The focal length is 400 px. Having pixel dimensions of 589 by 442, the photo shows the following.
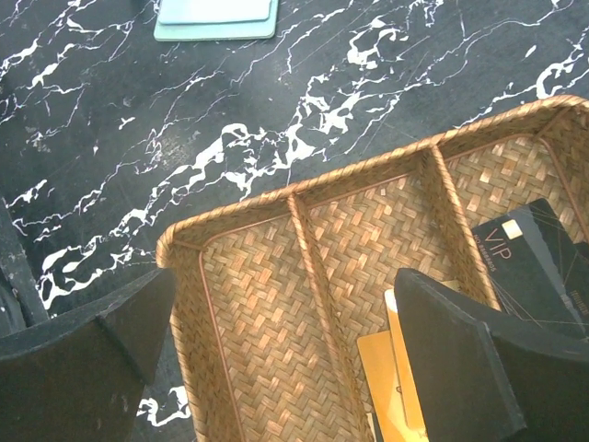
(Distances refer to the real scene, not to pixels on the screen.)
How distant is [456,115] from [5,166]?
37.7 centimetres

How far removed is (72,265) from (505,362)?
32.8cm

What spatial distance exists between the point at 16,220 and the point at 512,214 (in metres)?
0.39

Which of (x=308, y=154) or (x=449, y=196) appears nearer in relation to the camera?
(x=449, y=196)

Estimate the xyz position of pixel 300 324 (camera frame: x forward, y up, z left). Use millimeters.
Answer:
(272, -71, -4)

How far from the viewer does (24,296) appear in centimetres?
32.6

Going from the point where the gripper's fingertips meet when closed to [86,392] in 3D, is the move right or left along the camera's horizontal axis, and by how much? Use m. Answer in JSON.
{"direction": "left", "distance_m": 0.034}

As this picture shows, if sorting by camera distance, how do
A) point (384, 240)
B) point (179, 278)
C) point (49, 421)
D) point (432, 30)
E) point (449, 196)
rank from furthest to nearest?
point (432, 30) → point (384, 240) → point (179, 278) → point (449, 196) → point (49, 421)

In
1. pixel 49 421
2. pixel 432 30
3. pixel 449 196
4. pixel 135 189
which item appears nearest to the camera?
pixel 49 421

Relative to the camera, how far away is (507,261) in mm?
248

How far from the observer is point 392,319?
0.844 feet

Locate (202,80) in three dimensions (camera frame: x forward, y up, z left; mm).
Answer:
(323, 114, 74)

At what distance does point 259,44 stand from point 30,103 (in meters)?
0.22

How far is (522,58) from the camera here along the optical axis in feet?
0.91

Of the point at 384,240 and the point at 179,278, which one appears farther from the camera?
the point at 384,240

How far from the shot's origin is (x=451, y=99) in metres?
0.28

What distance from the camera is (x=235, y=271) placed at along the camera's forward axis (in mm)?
287

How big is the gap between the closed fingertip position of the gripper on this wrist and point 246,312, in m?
0.14

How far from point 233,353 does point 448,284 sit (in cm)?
15.2

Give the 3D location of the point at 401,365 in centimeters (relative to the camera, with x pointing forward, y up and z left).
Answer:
(25.1, -9.1, -6.7)

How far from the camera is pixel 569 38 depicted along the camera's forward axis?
27.3 cm

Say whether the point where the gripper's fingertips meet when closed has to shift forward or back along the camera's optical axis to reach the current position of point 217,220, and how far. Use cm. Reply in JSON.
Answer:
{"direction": "forward", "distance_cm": 9.4}

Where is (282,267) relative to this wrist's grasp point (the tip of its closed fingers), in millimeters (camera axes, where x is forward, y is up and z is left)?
(133, -14, -2)

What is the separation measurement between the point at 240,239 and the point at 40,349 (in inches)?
8.53

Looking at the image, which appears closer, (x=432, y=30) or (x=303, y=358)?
(x=303, y=358)

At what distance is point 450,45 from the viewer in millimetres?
288

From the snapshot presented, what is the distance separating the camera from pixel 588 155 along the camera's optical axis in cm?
22.0
